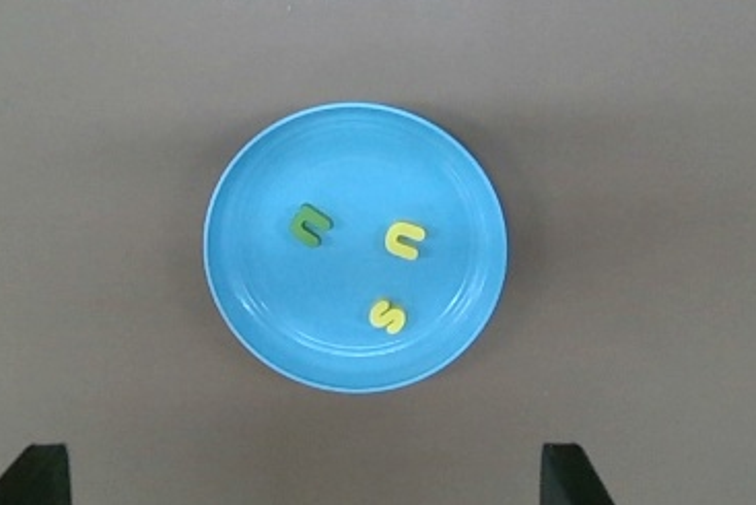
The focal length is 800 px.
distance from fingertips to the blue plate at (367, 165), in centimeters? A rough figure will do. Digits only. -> 37
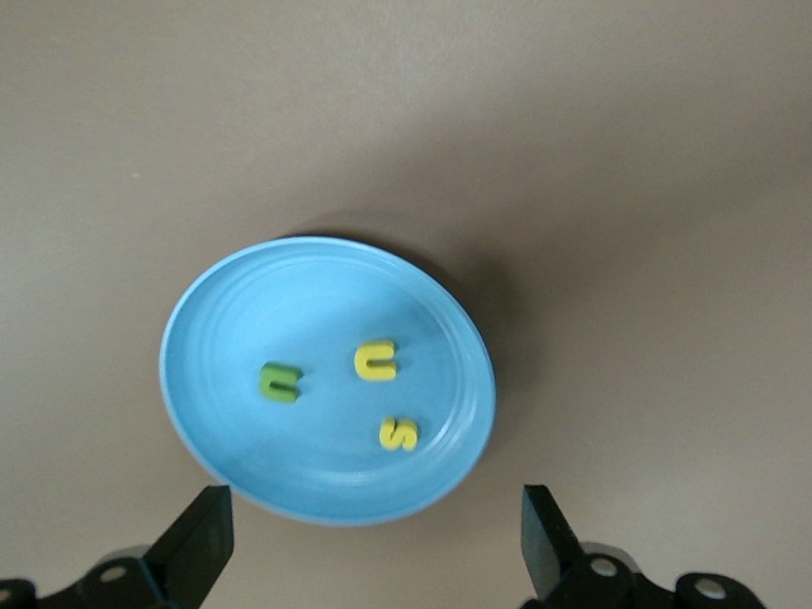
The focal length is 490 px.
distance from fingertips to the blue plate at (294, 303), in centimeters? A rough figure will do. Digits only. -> 15
